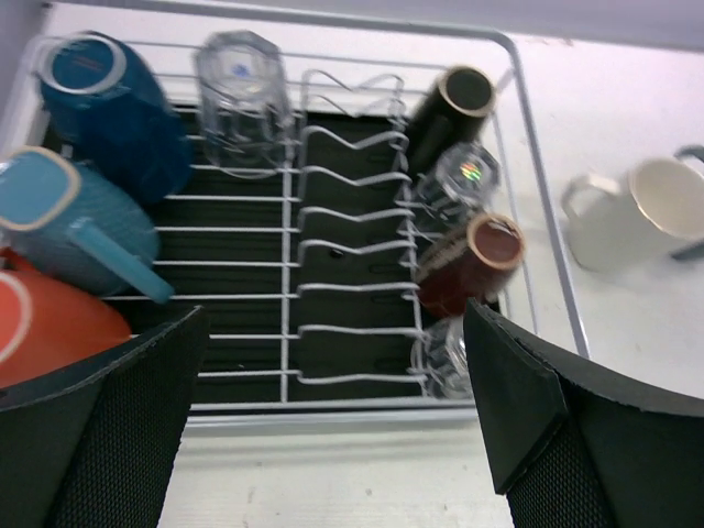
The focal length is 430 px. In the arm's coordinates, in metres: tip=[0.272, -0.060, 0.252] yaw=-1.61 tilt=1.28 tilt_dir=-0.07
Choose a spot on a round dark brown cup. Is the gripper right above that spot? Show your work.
Round dark brown cup: at (468, 259)
Where the gripper would land: (312, 408)
Offset right in the image ~ 0.096 m
Offset up in the image ~ 0.086 m
Image right, in the arm's axes = (cos(yaw), sin(yaw)) = (cos(-1.61), sin(-1.61)) = (-0.039, -0.999)
Image up, in the arm's axes = (-sin(yaw), cos(yaw)) = (0.999, -0.039)
Move = offset right * image right + offset up * image up = 0.096 * (-0.039, -0.999) + 0.086 * (0.999, -0.039) = (0.082, -0.099) m
Goal = tip + move = (0.272, -0.060) + (0.082, -0.099) = (0.354, -0.159) m
Distance to move = sqrt(0.082**2 + (-0.099)**2) = 0.129 m
Lined up (within 0.02 m)? 0.129 >= 0.02, so no
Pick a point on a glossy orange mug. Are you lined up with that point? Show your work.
Glossy orange mug: at (45, 329)
Where the gripper would land: (312, 408)
Offset right in the image ~ -0.149 m
Offset up in the image ~ 0.026 m
Image right, in the arm's axes = (cos(yaw), sin(yaw)) = (cos(-1.61), sin(-1.61)) = (-0.039, -0.999)
Image up, in the arm's axes = (-sin(yaw), cos(yaw)) = (0.999, -0.039)
Move = offset right * image right + offset up * image up = -0.149 * (-0.039, -0.999) + 0.026 * (0.999, -0.039) = (0.032, 0.148) m
Goal = tip + move = (0.272, -0.060) + (0.032, 0.148) = (0.304, 0.088) m
Distance to move = sqrt(0.032**2 + 0.148**2) = 0.151 m
Lined up (within 0.02 m)? 0.151 >= 0.02, so no
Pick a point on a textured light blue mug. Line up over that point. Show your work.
Textured light blue mug: at (67, 220)
Where the gripper would land: (312, 408)
Offset right in the image ~ -0.153 m
Offset up in the image ~ 0.090 m
Image right, in the arm's axes = (cos(yaw), sin(yaw)) = (cos(-1.61), sin(-1.61)) = (-0.039, -0.999)
Image up, in the arm's axes = (-sin(yaw), cos(yaw)) = (0.999, -0.039)
Move = offset right * image right + offset up * image up = -0.153 * (-0.039, -0.999) + 0.090 * (0.999, -0.039) = (0.096, 0.149) m
Goal = tip + move = (0.272, -0.060) + (0.096, 0.149) = (0.368, 0.089) m
Distance to move = sqrt(0.096**2 + 0.149**2) = 0.177 m
Lined up already (within 0.02 m)? 0.177 >= 0.02, so no
